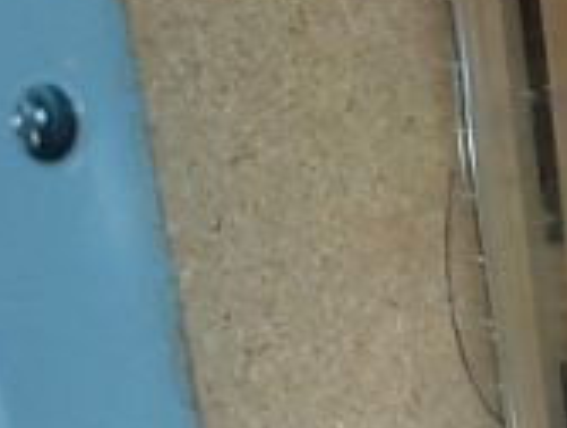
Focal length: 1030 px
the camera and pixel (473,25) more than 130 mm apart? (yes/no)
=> yes
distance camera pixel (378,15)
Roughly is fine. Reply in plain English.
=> About 226 mm from the camera.
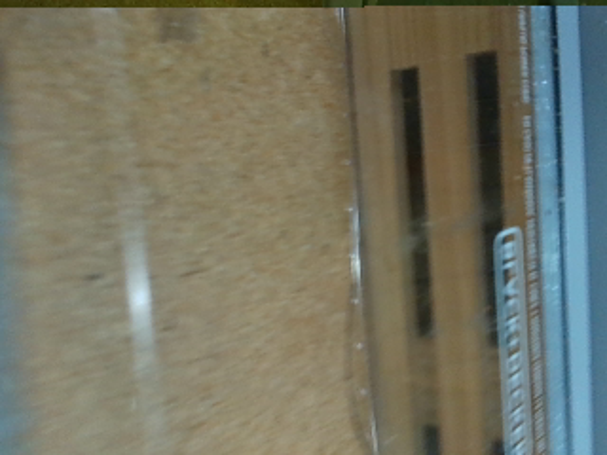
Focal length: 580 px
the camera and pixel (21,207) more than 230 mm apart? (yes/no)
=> no
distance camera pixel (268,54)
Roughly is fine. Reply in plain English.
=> About 162 mm from the camera.
